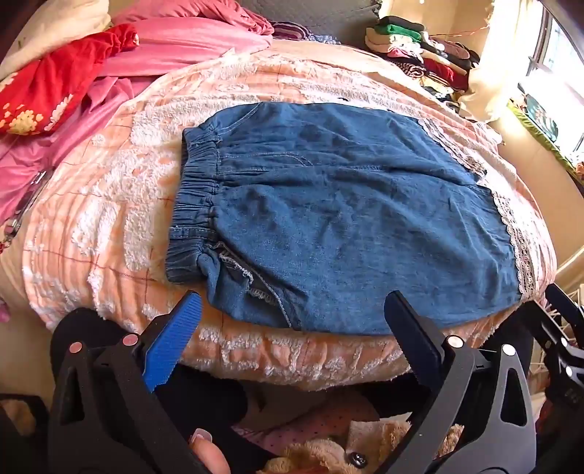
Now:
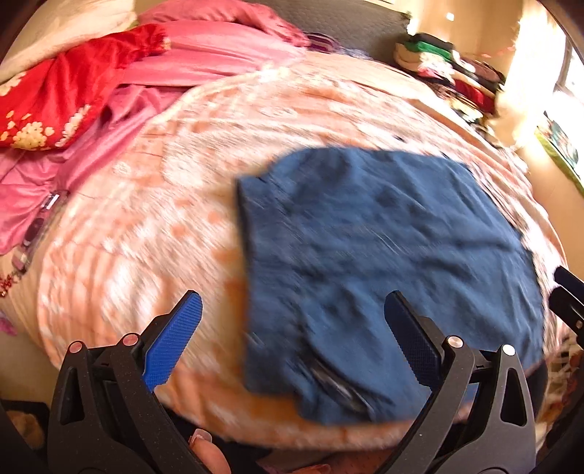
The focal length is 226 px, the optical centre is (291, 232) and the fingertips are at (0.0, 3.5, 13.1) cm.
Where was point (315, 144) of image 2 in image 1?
[253, 103]
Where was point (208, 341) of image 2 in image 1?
[145, 242]
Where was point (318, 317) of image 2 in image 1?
[228, 211]
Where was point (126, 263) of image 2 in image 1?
[96, 200]
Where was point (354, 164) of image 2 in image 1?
[283, 112]
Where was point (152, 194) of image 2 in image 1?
[121, 154]
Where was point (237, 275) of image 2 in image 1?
[172, 191]
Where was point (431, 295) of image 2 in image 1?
[352, 205]
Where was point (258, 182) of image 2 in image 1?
[198, 130]
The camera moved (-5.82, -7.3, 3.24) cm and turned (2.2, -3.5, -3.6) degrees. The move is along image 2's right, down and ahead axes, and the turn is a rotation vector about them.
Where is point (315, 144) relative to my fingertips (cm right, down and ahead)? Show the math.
In image 1: (253, 103)
Lens distortion: too large to triangulate
Depth ≈ 30.3 cm
Right of the camera ≈ 3.4 cm
Down from the camera ≈ -12.6 cm
From the fingertips = (right, down, depth) - fingertips = (3.4, -12.6, 30.3) - (0.0, 3.5, 13.1) = (3.4, -16.1, 17.2) cm
Would closing now pinch that exact spot? no
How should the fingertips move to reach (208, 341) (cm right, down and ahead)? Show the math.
In image 1: (145, 242)
Lens distortion: too large to triangulate
Depth ≈ 14.8 cm
Right of the camera ≈ -6.3 cm
Down from the camera ≈ 8.2 cm
From the fingertips = (right, down, depth) - fingertips = (-6.3, 8.2, 14.8) - (0.0, 3.5, 13.1) = (-6.3, 4.7, 1.7) cm
Would closing now pinch that exact spot? no
